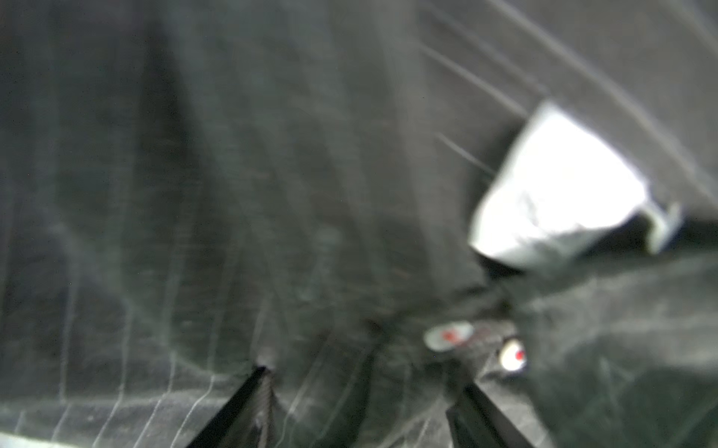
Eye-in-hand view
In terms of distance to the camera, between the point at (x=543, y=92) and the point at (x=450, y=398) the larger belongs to the point at (x=450, y=398).
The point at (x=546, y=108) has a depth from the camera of 55 mm.
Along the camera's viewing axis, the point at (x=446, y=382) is 86 mm out.
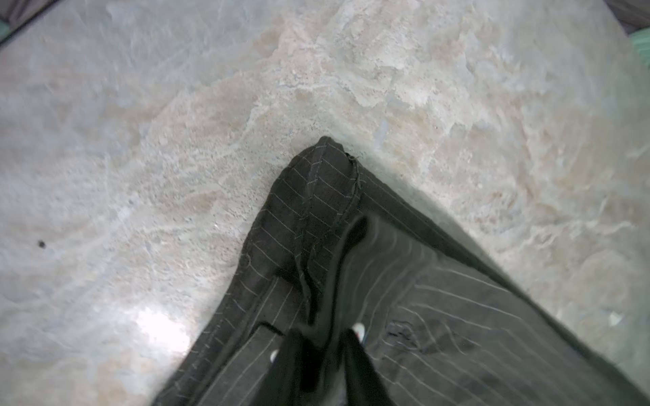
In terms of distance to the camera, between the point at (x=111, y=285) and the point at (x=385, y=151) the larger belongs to the point at (x=385, y=151).
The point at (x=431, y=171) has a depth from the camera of 208 mm.
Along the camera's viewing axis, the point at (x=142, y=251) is 148 mm out.
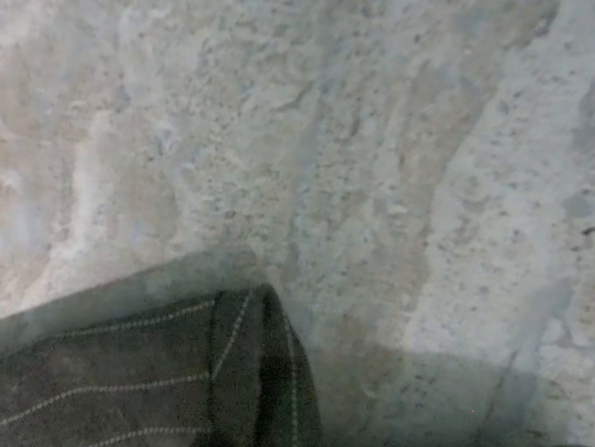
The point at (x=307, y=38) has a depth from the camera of 79 mm.
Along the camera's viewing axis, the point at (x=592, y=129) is 87 mm out.
